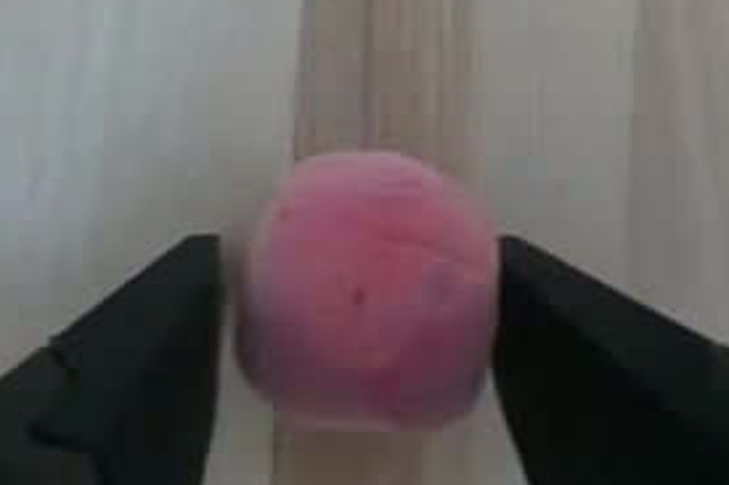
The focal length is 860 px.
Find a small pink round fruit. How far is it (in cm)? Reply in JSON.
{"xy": [369, 292], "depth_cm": 8.9}
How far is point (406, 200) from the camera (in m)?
0.093
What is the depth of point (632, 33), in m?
0.119
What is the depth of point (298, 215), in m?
0.093
